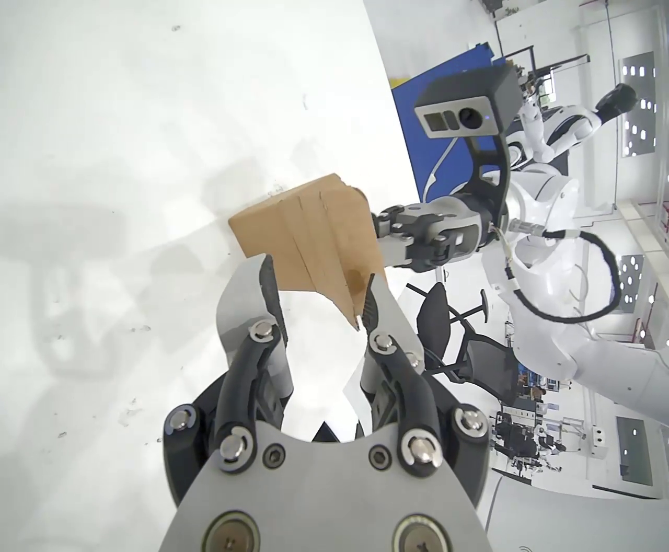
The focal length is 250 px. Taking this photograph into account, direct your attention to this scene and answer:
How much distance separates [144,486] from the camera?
0.592 ft

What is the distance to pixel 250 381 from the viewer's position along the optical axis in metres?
0.072

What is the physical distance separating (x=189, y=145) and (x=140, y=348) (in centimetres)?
17.4

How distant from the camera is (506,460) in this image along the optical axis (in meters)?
4.142

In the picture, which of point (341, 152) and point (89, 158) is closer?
point (89, 158)

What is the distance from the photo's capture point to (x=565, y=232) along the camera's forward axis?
0.197 m

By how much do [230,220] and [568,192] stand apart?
342mm

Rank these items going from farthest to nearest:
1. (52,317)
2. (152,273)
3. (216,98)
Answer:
(216,98) → (152,273) → (52,317)

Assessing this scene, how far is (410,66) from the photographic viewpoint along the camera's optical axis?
245.6cm

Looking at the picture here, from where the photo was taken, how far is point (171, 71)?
0.656 feet

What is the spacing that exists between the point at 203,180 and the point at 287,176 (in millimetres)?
105

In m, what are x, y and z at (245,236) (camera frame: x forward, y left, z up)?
(0.230, 0.074, 0.043)

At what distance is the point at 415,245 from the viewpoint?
0.190 metres

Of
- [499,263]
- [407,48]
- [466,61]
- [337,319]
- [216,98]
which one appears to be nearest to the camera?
[216,98]

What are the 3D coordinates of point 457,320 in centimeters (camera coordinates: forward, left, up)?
(167.0, -88.5, -25.5)

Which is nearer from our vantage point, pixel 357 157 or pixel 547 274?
pixel 547 274

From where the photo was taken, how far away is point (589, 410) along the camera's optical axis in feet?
16.082

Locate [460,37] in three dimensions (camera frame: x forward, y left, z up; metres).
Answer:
(3.626, -2.117, 3.859)

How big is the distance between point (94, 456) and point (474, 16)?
7.083 metres

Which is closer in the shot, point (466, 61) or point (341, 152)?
point (341, 152)

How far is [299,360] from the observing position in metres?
0.307

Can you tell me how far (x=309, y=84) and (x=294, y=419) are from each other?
43.3 centimetres

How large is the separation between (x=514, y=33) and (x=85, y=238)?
705.3 centimetres
